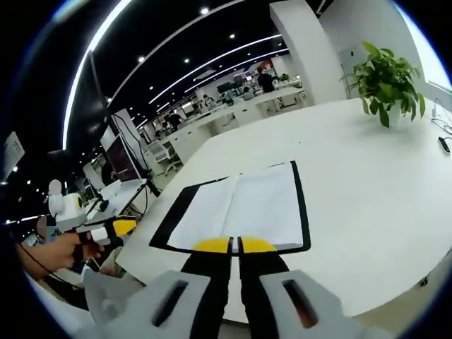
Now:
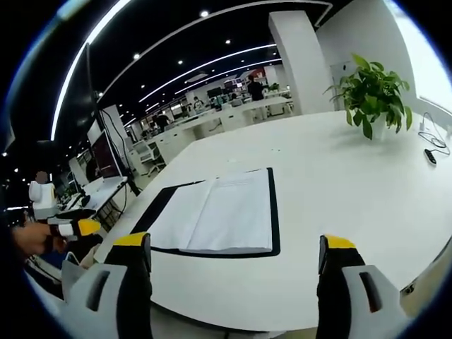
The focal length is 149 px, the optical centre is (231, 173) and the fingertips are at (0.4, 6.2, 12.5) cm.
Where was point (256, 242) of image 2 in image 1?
[287, 238]
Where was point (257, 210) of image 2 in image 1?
[285, 205]
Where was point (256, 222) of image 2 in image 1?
[286, 218]
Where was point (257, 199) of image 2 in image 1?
[284, 194]
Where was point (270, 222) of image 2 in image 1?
[299, 216]
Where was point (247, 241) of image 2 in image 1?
[279, 238]
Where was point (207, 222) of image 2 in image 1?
[236, 220]
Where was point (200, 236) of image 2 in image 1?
[230, 235]
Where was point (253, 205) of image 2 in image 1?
[281, 201]
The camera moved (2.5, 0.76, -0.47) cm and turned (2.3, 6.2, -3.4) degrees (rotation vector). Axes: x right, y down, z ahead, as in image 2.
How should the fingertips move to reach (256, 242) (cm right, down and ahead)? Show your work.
Match in image 1: (287, 238)
Lens distortion: too large to triangulate
Depth ≈ 26.0 cm
Right of the camera ≈ 4.7 cm
Down from the camera ≈ 13.2 cm
Offset = (right, down, depth) − fingertips = (4.7, 13.2, 26.0) − (0.4, 6.2, 12.5) = (4.3, 7.0, 13.5) cm
Between the fingers? no
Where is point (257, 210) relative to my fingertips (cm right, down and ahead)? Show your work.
Match in image 1: (285, 205)
Lens distortion: small
Corrected for the turn = (285, 205) rotated by (-2.3, -6.2, 3.4) degrees = (266, 213)
Disparity in x = 266 − 257 = 9 px, too small to triangulate
Depth ≈ 33.8 cm
Right of the camera ≈ 5.9 cm
Down from the camera ≈ 8.6 cm
Offset = (right, down, depth) − fingertips = (5.9, 8.6, 33.8) − (0.4, 6.2, 12.5) = (5.5, 2.4, 21.3) cm
Between the fingers? no
